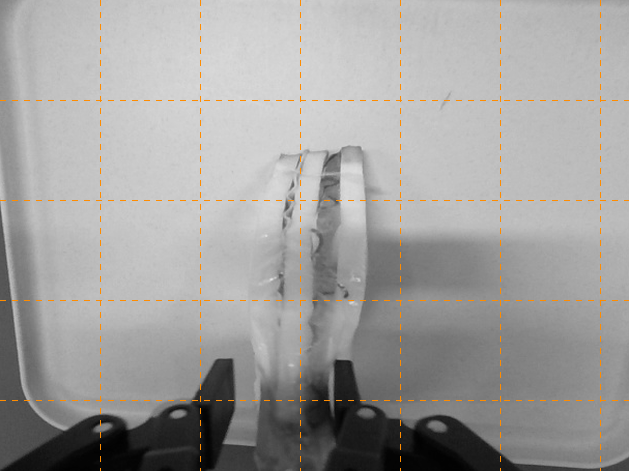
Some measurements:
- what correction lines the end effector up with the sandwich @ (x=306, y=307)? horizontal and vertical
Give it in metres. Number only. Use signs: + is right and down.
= 0.009, -0.028
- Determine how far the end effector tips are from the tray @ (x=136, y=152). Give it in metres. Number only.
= 0.151
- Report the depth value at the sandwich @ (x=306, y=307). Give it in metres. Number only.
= 0.167
